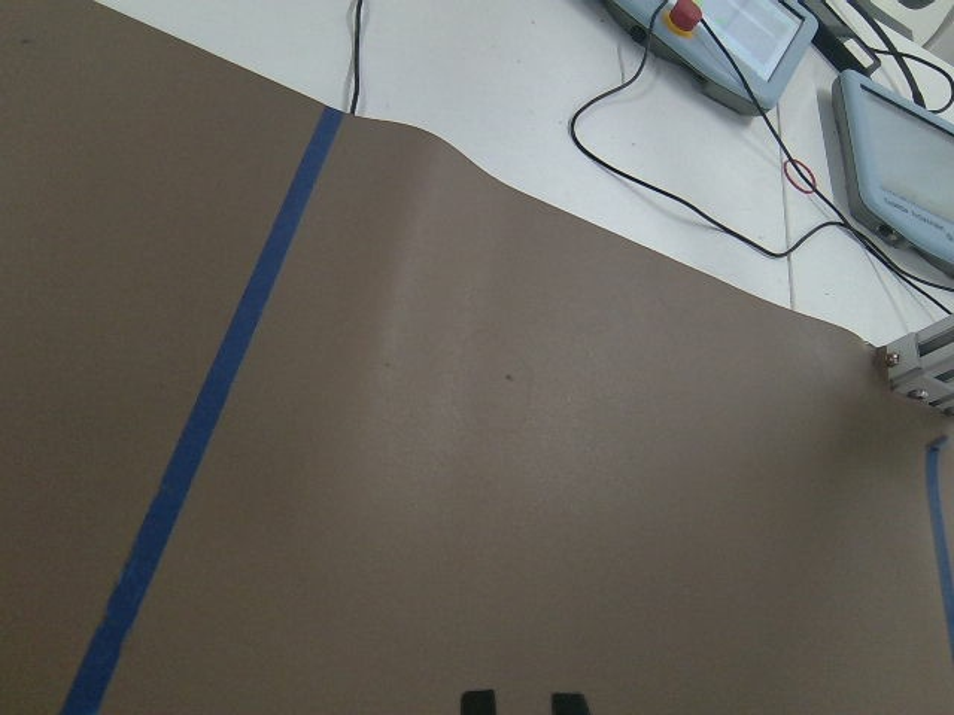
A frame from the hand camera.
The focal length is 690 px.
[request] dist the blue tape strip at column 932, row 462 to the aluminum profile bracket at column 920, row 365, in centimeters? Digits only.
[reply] 6
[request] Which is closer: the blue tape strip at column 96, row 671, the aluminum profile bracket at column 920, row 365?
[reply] blue tape strip
